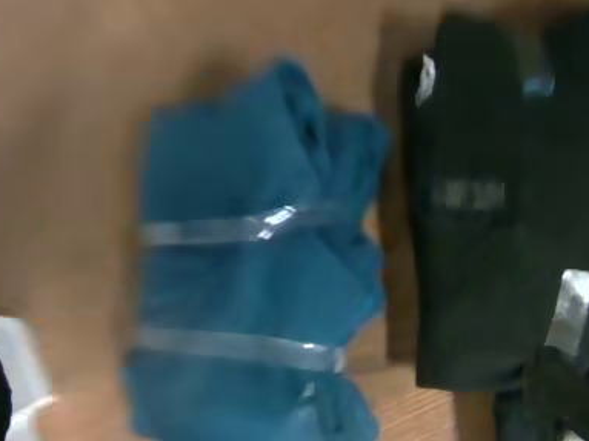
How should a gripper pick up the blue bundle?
Gently, gripping the bundle around its sides
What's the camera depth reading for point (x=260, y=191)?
Point (x=260, y=191) lies at roughly 9.3 inches from the camera.
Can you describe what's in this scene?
A blue fabric-like bundle with two shiny clear bands across it lies on a brown, wood-like surface. To its right is a dark, nearly black item with some shiny patches. Parts of a white object and something black show at the lower left edge.
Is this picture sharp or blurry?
Quite blurry
